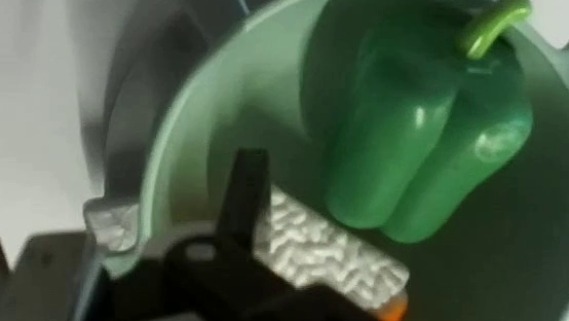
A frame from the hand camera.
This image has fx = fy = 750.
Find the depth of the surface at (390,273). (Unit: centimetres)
Roughly 20.1 cm.
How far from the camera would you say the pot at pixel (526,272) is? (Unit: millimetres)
196 mm, roughly.
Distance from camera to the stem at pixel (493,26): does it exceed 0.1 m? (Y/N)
Y.
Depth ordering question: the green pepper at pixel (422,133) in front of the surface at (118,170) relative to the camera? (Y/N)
Y.
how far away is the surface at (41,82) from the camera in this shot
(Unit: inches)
Approximately 9.6 in.
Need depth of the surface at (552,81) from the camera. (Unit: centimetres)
About 17.9 cm from the camera.
